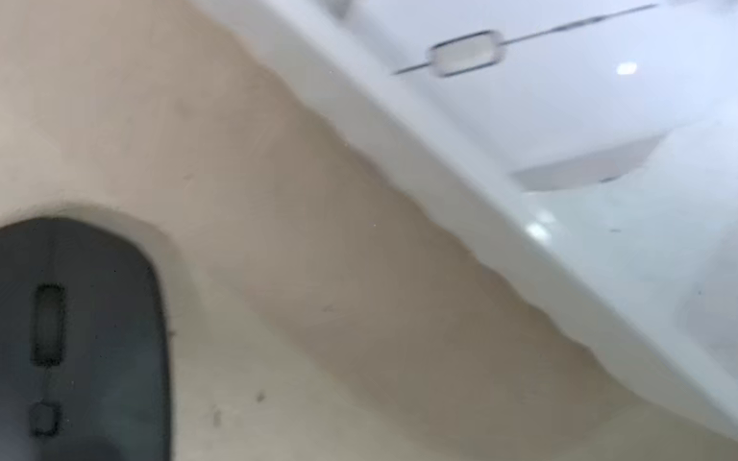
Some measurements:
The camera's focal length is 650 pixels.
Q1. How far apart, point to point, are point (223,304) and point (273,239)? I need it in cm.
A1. Approximately 2.2cm.

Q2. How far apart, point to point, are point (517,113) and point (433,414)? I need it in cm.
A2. Approximately 8.2cm.

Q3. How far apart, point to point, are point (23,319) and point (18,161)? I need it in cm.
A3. Approximately 4.3cm.

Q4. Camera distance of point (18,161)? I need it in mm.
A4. Approximately 151mm.

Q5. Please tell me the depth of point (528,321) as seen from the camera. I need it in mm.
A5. Approximately 213mm.

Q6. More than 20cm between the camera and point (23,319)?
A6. No.

